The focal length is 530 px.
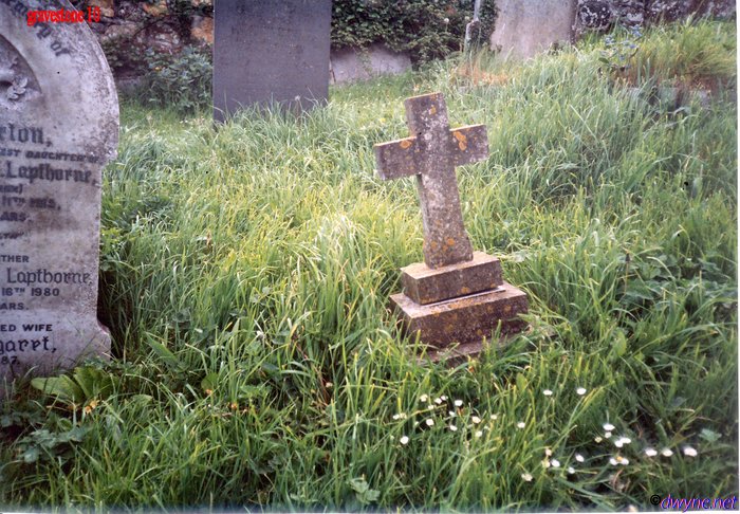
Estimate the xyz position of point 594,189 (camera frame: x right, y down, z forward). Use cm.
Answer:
(115, -34, 274)

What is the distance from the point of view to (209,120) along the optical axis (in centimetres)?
412

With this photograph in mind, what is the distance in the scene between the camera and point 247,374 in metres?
1.80

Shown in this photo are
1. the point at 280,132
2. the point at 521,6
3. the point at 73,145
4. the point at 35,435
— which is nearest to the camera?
the point at 35,435

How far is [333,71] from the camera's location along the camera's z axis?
454cm

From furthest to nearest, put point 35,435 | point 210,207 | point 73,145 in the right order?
point 210,207
point 73,145
point 35,435

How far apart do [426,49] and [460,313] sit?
252cm

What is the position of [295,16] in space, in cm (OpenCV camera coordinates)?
(-56, -181, 403)

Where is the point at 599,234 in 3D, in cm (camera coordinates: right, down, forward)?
(101, -10, 233)

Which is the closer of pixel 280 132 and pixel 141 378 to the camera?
pixel 141 378

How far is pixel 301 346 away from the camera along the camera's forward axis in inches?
77.7

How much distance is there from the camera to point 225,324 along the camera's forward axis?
2107mm

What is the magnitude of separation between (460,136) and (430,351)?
0.84 meters

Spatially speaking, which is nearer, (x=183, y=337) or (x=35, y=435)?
(x=35, y=435)

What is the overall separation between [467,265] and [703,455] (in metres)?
0.94

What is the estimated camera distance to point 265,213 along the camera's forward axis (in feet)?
8.85

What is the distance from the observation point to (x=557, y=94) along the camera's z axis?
3391 millimetres

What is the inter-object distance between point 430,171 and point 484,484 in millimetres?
1131

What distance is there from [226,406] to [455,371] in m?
0.76

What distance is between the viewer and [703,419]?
1.62 metres

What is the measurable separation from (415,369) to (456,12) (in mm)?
3029

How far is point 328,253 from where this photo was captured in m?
2.19

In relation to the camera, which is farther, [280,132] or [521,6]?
[521,6]
